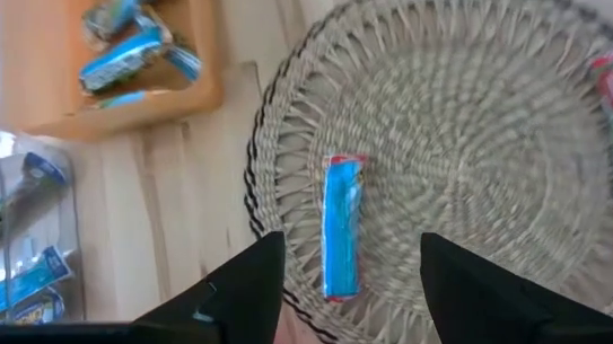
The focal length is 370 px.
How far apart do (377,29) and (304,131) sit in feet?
0.391

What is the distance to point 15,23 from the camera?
368 mm

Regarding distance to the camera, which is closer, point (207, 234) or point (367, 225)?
point (367, 225)

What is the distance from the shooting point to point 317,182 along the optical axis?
0.333 meters

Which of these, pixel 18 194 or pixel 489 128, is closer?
pixel 489 128

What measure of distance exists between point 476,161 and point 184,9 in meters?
0.324

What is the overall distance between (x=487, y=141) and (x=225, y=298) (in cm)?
30.6

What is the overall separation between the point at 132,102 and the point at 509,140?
0.330 meters

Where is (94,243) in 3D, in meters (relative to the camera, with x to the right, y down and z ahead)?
(-0.211, 0.071, 0.367)

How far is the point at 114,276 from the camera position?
1.173 ft

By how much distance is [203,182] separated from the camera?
0.356 metres

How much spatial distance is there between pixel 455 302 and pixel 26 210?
0.429 m

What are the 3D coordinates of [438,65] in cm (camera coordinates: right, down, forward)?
(12.1, -9.7, 33.2)

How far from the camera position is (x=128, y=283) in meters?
0.354

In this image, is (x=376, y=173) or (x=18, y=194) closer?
(x=376, y=173)

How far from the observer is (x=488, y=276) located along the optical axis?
0.073 metres

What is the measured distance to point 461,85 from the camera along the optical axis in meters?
0.325

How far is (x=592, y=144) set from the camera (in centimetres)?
29.8

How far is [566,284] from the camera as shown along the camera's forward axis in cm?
28.5

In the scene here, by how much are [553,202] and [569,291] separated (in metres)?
0.073

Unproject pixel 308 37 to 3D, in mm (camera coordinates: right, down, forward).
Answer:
(3, -130, 359)
